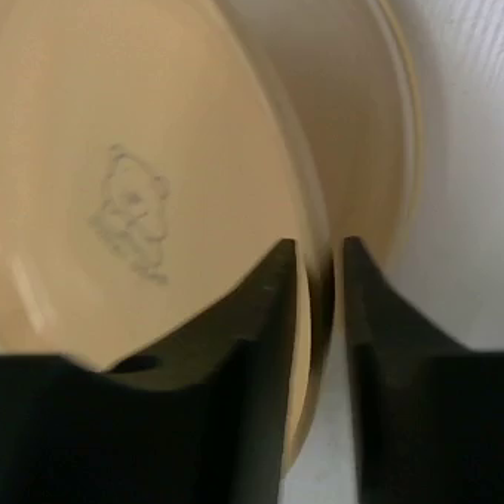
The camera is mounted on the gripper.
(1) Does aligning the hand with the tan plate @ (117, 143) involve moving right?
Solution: no
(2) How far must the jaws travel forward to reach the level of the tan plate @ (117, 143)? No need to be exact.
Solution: 6 cm
